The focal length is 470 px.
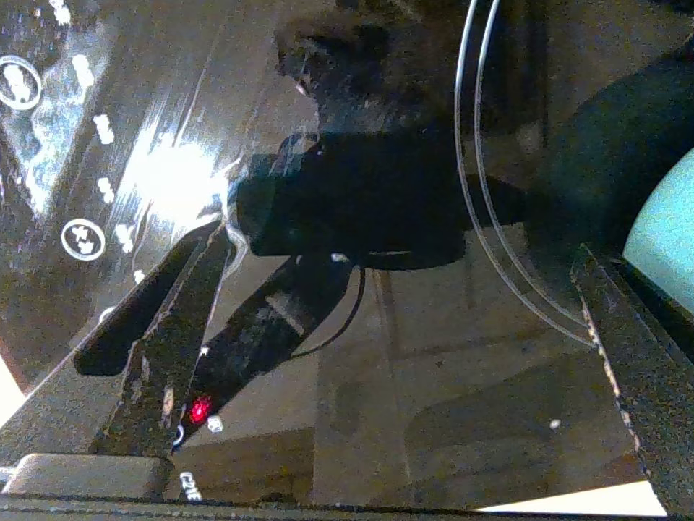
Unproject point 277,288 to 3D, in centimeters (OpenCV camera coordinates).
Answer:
(-2.2, 0.9, 15.4)

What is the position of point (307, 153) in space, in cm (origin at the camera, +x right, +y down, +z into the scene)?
(-1.1, -3.1, 13.7)

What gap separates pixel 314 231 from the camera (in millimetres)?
147

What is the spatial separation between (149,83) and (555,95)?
0.113 metres

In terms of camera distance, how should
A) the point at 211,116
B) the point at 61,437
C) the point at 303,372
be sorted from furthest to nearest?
1. the point at 303,372
2. the point at 211,116
3. the point at 61,437

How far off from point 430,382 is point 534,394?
0.041 m

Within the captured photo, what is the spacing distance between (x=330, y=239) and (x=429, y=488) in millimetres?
119

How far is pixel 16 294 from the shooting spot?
0.151 metres

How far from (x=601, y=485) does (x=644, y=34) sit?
17.7 cm

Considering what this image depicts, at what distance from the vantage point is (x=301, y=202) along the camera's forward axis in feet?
0.468

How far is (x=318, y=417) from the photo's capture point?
0.177 m

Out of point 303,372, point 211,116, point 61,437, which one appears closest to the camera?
point 61,437

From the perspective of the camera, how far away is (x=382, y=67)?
0.129 metres

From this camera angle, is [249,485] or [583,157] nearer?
[583,157]

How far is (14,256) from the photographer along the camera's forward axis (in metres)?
0.146

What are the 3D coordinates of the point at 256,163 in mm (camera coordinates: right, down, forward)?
(-26, -28, 138)

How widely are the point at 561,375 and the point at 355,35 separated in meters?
0.137

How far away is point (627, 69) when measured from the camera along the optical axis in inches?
5.16

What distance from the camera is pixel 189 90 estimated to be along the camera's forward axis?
0.424 ft

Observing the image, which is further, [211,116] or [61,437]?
[211,116]

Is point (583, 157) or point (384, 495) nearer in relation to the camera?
point (583, 157)

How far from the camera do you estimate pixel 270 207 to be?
0.143 m

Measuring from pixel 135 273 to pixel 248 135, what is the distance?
57 millimetres
